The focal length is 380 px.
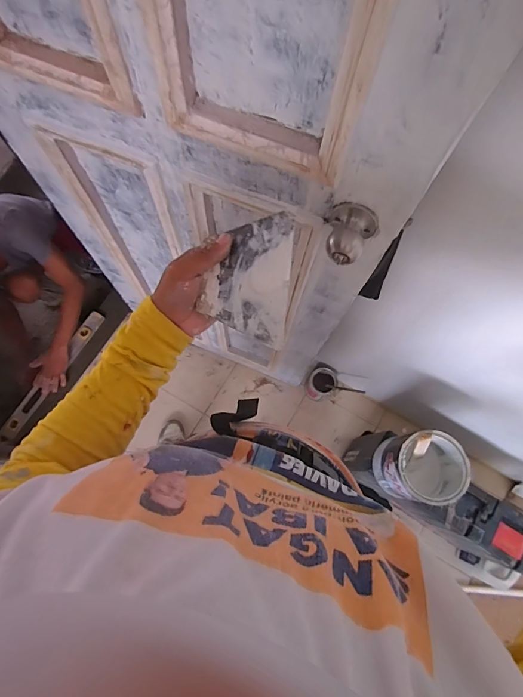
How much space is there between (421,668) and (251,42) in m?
0.520

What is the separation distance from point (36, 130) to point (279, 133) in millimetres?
422

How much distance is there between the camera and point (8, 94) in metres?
0.579

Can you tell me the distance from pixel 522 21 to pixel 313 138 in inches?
8.69

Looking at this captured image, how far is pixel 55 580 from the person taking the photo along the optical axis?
0.610 feet

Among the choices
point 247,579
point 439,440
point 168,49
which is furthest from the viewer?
point 439,440

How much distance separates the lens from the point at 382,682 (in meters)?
0.181

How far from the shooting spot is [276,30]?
14.32 inches

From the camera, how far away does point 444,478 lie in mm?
1030

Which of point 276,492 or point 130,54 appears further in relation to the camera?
point 130,54

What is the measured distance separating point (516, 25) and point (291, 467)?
15.64 inches

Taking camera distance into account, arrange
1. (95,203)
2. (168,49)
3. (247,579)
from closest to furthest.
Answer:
(247,579) < (168,49) < (95,203)

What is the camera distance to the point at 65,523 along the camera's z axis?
222 millimetres

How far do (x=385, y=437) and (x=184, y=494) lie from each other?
3.268 ft

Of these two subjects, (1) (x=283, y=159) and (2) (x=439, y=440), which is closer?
(1) (x=283, y=159)

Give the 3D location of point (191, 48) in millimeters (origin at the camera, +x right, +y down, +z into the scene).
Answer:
(-76, -324, 410)

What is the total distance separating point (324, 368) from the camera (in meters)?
1.496

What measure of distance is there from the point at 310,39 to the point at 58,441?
464mm

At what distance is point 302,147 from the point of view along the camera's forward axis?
44.8 cm

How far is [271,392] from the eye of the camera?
158.9cm

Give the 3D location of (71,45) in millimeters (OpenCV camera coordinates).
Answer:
(-235, -375, 470)

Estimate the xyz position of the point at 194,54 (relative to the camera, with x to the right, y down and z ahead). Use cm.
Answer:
(-7.3, -32.2, 41.6)

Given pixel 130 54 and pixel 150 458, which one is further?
pixel 130 54
